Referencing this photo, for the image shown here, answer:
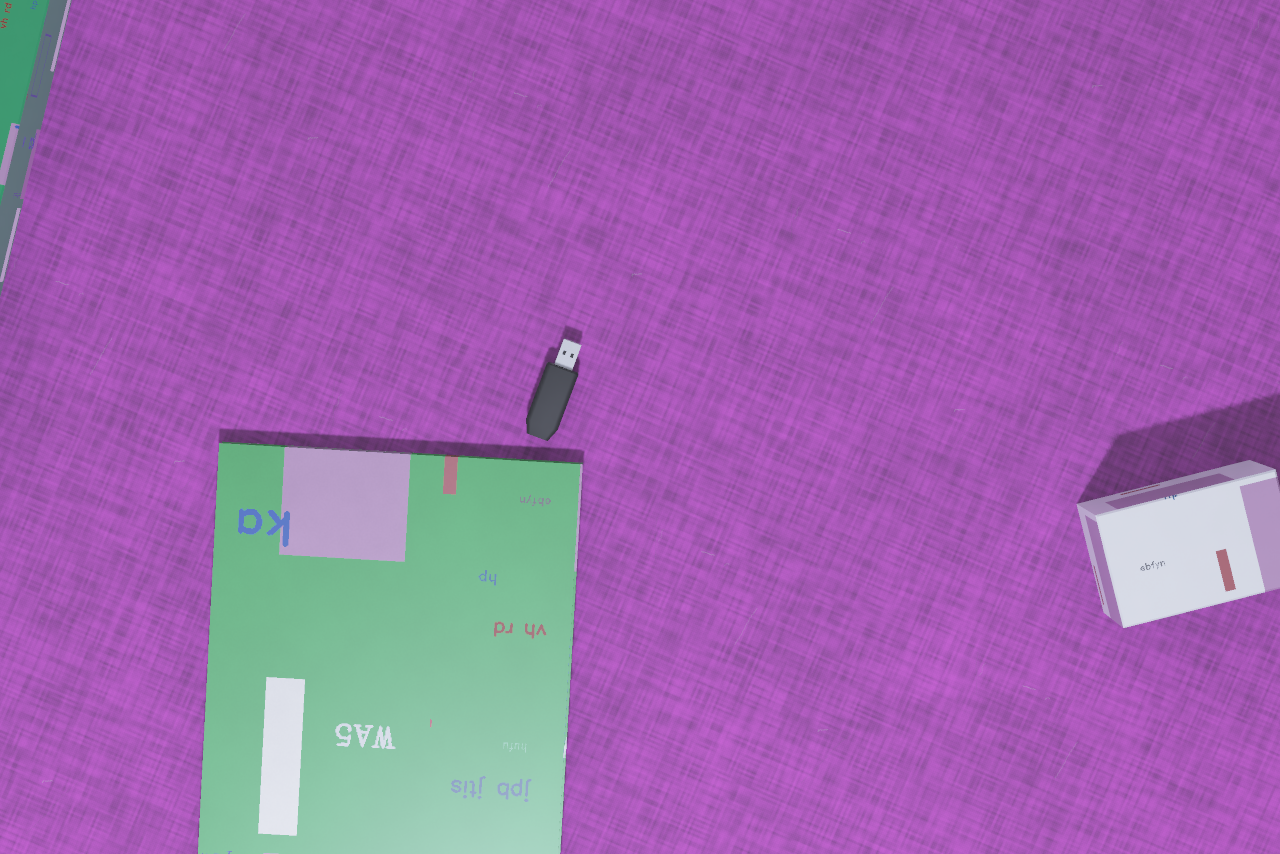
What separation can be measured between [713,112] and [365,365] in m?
0.186

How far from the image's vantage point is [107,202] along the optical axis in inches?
56.55

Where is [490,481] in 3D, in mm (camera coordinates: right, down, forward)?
(-64, 23, 1432)

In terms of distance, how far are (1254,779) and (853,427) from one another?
23.3 cm

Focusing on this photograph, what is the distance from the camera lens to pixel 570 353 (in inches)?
56.30

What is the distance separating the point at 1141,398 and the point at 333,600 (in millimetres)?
360

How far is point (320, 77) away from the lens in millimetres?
1434

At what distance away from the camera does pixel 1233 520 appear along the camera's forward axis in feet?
4.540

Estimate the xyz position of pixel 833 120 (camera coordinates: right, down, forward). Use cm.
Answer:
(8.3, -13.2, 143.5)

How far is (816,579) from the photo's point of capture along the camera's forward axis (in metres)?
1.446

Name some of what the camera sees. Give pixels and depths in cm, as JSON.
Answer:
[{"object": "box", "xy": [1185, 542], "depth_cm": 138.4}]

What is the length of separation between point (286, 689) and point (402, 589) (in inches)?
2.61

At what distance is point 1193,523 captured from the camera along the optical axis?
4.540ft

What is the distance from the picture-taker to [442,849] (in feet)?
4.727

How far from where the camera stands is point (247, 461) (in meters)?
1.431
